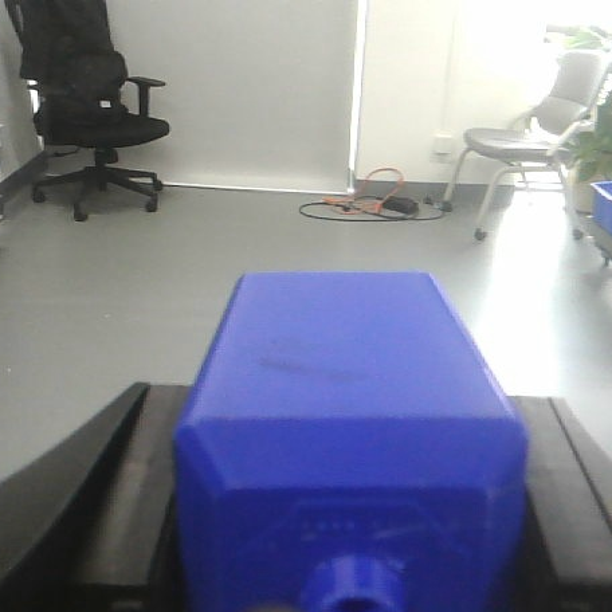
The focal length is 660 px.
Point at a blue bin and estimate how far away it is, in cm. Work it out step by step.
Pixel: (350, 442)
Opposite edges: (176, 458), (524, 458)
Span in pixels = 524 - 176 = 348 px
Real span ≈ 4.1 cm
Distance from the camera = focal length × real span / span in pixels = 660 × 4.1 / 348 = 7.8 cm
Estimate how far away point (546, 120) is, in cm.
312.1
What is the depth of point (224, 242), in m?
2.790
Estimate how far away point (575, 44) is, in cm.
315.8
